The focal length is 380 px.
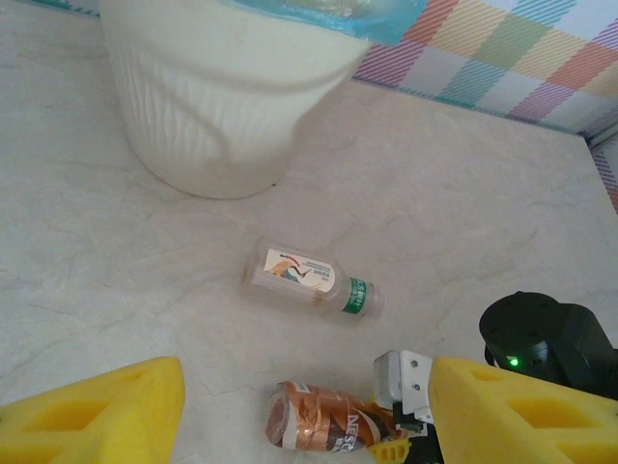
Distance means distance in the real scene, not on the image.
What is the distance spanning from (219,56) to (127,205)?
0.768ft

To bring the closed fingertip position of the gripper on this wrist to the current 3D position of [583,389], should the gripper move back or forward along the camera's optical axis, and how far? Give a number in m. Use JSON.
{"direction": "forward", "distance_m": 0.152}

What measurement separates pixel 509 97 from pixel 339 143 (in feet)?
1.325

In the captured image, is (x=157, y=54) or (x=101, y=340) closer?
(x=157, y=54)

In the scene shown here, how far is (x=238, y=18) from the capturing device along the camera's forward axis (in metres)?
0.227

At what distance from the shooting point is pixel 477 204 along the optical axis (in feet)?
2.019

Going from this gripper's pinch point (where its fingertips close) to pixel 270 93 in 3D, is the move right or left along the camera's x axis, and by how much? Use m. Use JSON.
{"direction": "left", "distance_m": 0.026}

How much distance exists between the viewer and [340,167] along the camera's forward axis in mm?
549

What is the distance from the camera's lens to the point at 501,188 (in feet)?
2.141

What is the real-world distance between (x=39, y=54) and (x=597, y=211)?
0.945 metres

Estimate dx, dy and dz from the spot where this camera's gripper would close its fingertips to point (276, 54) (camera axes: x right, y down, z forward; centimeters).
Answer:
(-1.9, -15.7, 16.5)

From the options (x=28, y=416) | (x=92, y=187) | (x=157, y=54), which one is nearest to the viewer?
(x=28, y=416)

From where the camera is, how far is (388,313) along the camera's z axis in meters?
0.479

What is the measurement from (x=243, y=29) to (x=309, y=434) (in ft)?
1.053

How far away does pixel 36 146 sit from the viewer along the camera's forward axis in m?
0.414

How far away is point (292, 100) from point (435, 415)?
27.3 centimetres

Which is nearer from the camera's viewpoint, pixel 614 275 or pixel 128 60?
pixel 128 60

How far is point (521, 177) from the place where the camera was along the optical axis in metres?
0.684

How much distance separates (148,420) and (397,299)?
1.466 feet

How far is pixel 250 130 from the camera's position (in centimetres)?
34.0

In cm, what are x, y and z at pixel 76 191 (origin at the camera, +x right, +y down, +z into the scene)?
(-24.7, -4.5, 41.0)

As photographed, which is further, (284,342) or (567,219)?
(567,219)

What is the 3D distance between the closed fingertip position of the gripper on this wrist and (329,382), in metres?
0.352

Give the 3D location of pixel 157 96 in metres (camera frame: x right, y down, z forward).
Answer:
(-0.121, -0.114, 0.314)

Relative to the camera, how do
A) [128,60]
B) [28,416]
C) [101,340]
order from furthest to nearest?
[101,340], [128,60], [28,416]

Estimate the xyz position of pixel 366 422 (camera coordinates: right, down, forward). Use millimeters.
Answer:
(60, 181, 361)

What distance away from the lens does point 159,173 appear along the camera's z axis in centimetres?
43.4
